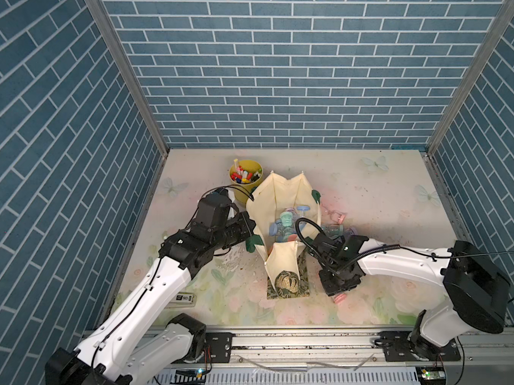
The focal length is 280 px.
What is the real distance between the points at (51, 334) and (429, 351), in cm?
89.1
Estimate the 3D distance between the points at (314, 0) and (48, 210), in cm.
88.4
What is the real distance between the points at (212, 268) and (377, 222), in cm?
59.1
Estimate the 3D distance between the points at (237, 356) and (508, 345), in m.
0.74
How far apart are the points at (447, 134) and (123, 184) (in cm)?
127.0
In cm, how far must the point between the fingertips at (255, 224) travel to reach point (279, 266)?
13.3
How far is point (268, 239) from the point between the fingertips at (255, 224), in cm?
16.1
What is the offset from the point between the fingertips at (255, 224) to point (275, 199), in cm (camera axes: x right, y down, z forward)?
4.8, -5.2, 19.3
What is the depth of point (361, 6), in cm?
82.4
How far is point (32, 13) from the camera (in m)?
0.61
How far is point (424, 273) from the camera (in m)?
0.49
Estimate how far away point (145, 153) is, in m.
1.12
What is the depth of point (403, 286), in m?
0.86
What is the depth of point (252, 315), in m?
0.81
